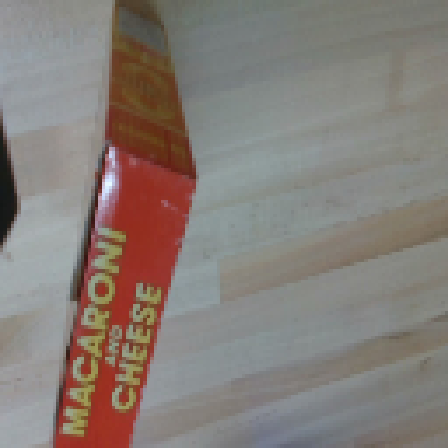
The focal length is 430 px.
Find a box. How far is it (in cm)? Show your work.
Position in the image: (127, 299)
Edges: (89, 222), (183, 236)
Size in the image = sqrt((183 - 89)**2 + (236 - 222)**2) = 95 px
Actual size ~ 3.4 cm
Distance from the camera = focal length * actual size / size in the image = 430 * 3.4 / 95 = 15.4 cm
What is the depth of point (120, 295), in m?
0.168
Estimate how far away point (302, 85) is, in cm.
33.8
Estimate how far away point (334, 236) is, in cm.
39.8
